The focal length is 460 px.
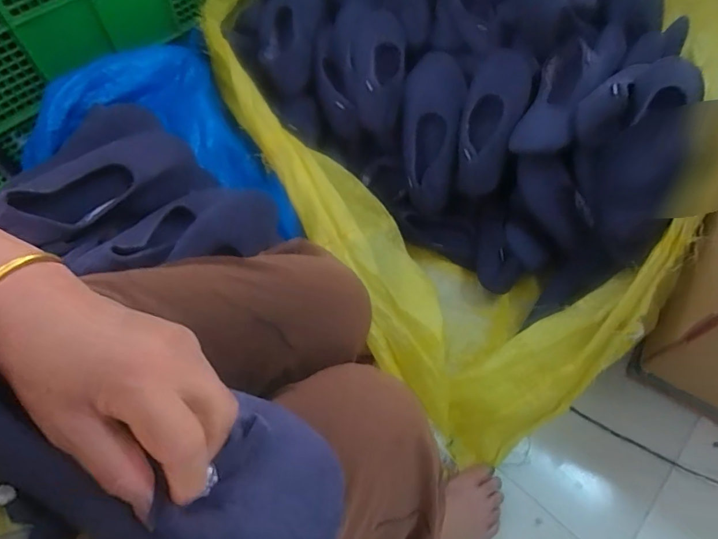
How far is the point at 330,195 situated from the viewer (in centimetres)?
70.8

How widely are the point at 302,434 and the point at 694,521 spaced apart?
0.730 metres

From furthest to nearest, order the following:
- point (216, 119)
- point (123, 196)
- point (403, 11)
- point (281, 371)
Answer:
point (403, 11), point (216, 119), point (123, 196), point (281, 371)

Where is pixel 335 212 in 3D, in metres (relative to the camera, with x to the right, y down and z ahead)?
(-0.036, -0.087, 0.700)

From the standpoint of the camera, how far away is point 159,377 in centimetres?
20.8

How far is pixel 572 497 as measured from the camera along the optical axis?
694mm

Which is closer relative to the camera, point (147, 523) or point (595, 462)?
point (147, 523)

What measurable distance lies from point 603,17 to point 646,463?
86.0cm

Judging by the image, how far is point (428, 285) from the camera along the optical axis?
0.695 m

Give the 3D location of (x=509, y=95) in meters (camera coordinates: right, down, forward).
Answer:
(0.261, -0.303, 0.796)

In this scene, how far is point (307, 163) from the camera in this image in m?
0.740

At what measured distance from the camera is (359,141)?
876 millimetres

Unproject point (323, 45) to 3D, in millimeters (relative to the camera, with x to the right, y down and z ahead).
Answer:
(-68, -427, 873)

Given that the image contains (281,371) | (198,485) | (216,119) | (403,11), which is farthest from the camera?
(403,11)

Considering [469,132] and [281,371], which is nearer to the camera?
[281,371]

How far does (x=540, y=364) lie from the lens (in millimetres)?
670

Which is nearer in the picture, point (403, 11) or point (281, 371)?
point (281, 371)

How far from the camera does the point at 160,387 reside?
0.206 metres

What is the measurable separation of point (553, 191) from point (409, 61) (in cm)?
39.0

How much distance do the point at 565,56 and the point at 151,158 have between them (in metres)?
0.682

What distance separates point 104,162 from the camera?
1.948 ft

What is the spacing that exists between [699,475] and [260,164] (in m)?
0.845

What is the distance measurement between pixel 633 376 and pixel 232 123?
32.10 inches
